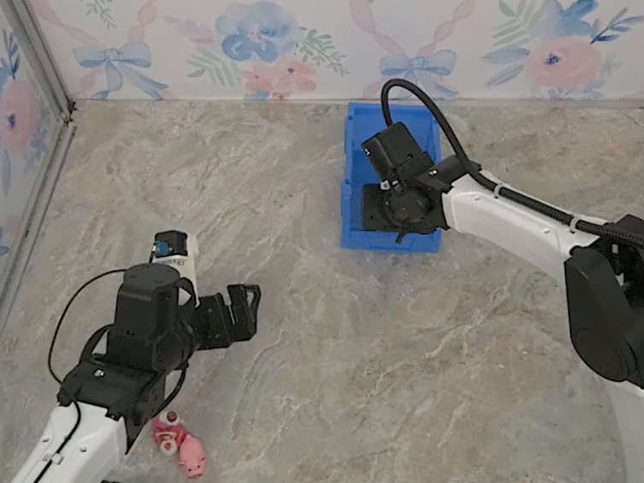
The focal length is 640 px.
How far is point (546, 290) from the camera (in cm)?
98.0
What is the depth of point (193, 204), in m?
1.08
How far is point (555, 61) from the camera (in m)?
1.19
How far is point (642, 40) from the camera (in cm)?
114.0
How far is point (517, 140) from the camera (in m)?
1.17
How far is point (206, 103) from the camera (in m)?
1.23
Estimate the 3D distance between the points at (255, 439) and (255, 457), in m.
0.02
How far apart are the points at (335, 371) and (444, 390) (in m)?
0.15
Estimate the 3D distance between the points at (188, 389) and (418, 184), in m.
0.44
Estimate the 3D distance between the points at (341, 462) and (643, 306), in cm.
45.0
